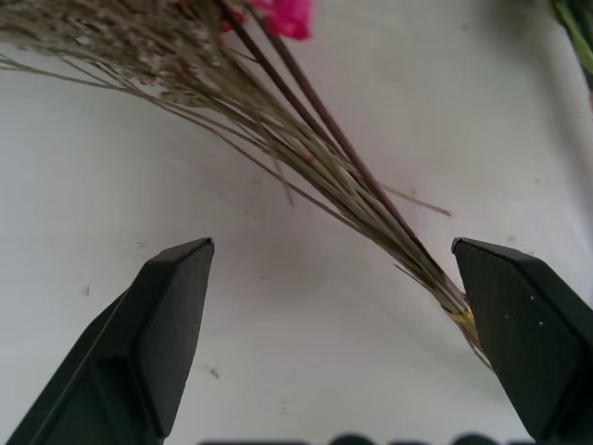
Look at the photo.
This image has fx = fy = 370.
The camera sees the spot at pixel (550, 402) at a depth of 0.07 m.
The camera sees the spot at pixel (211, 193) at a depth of 0.12 m.
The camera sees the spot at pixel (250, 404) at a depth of 0.13 m.
